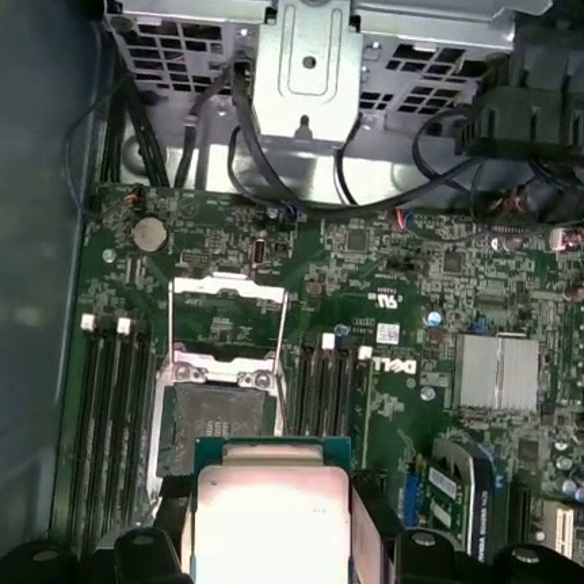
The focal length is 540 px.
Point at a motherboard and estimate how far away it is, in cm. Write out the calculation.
Location: (231, 317)
Opposite edges: (68, 365), (583, 392)
Size in the image = sqrt((583 - 68)^2 + (392 - 365)^2) = 516 px
True size ≈ 30.3 cm
Distance from the camera = focal length * true size / size in the image = 540 * 30.3 / 516 = 31.7 cm
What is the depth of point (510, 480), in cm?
30.9
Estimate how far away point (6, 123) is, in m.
0.207
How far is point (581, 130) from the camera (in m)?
0.250
